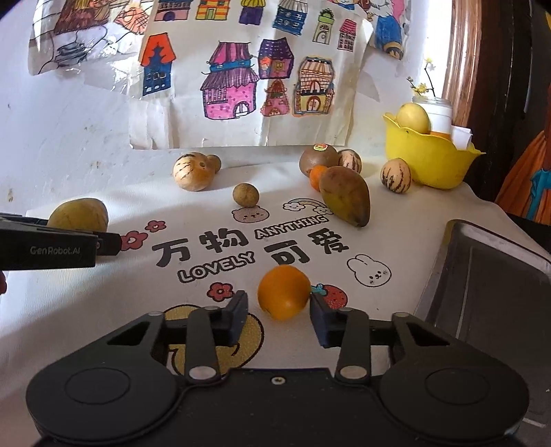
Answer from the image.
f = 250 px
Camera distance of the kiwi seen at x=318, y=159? 34.1 centimeters
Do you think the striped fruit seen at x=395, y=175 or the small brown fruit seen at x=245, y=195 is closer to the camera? the small brown fruit
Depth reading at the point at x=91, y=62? 18.9 centimeters
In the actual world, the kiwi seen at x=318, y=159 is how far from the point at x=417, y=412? 33.6 centimeters
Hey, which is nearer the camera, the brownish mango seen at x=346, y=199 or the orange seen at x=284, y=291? the orange
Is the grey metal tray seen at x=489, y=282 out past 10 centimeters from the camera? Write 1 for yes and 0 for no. 1
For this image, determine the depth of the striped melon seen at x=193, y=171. 27.5 centimeters
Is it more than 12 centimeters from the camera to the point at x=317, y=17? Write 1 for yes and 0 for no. 1
